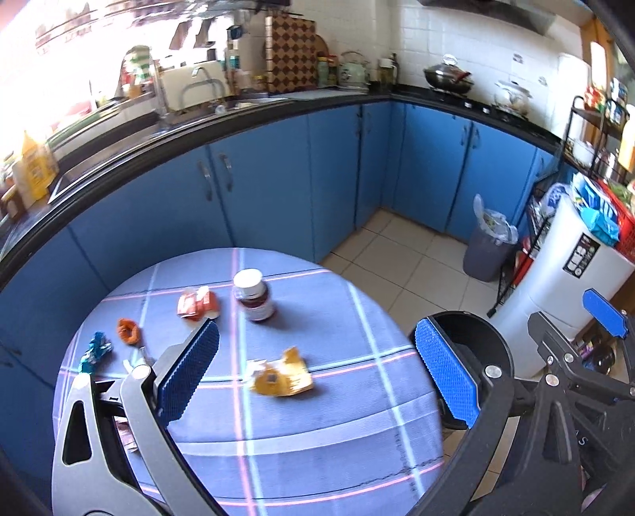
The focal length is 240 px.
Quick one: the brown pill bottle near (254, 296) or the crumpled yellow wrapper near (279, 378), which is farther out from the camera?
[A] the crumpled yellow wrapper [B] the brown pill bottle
B
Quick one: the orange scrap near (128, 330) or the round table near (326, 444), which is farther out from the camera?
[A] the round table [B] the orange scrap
B
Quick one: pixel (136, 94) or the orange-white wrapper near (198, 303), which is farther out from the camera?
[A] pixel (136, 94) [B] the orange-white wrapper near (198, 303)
A
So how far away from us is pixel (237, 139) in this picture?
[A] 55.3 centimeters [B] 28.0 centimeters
A
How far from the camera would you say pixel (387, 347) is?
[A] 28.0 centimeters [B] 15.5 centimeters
A
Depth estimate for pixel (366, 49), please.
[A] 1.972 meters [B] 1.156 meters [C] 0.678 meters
B
